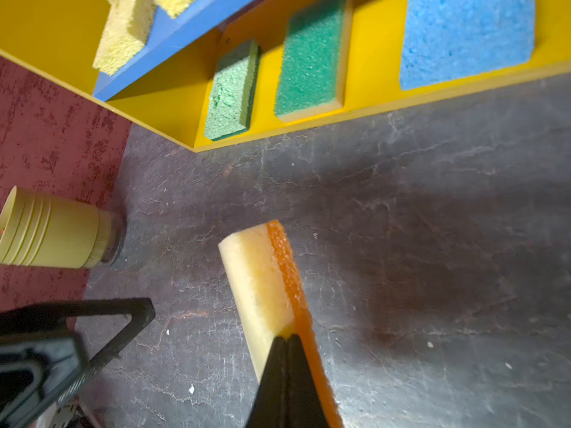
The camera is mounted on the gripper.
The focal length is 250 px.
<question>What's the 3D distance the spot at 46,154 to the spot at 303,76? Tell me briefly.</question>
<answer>About 594 mm.</answer>
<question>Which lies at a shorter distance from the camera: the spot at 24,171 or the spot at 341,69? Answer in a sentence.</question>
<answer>The closer one is the spot at 341,69.</answer>
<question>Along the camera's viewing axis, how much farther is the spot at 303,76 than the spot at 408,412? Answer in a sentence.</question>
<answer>The spot at 303,76 is 76 mm farther back.</answer>
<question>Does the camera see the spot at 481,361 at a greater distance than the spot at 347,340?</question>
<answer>No</answer>
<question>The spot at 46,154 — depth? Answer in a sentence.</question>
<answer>That's 527 mm.</answer>
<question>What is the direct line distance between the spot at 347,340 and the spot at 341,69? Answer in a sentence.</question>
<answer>It comes to 219 mm.</answer>
